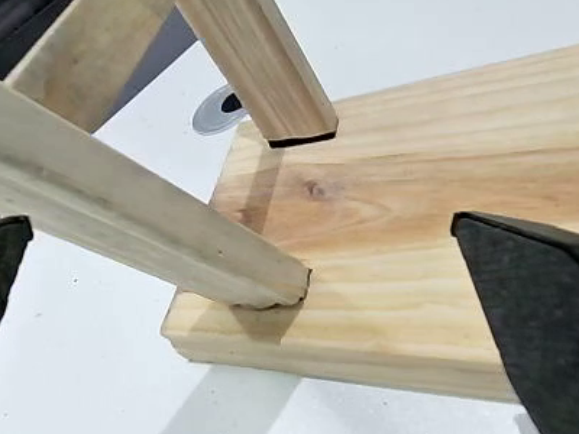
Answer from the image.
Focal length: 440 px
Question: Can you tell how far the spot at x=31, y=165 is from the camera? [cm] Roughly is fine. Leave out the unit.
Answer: 10

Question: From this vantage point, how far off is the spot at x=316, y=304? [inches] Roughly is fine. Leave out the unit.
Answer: 7

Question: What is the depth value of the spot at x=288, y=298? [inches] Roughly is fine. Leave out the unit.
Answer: 7

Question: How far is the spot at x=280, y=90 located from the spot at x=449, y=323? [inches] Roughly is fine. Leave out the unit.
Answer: 6

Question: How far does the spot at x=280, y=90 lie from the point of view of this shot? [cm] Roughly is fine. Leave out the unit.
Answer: 22

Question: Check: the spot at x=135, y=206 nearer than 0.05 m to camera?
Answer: No

